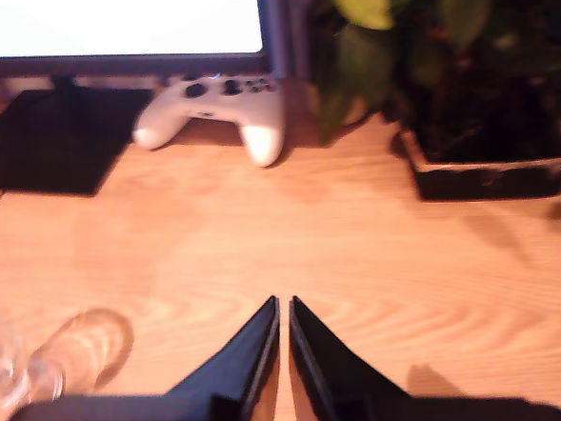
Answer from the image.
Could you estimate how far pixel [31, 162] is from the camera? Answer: 46.1 centimeters.
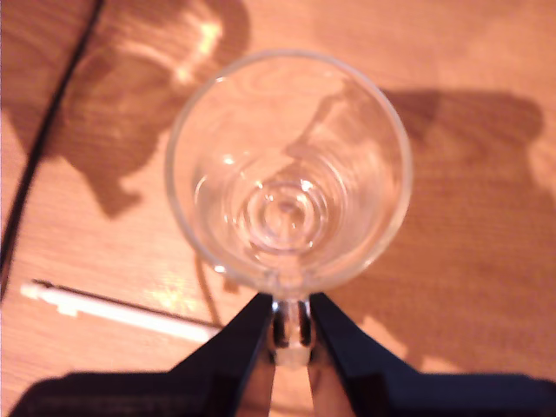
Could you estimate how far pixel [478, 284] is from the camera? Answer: 21.1 centimeters.
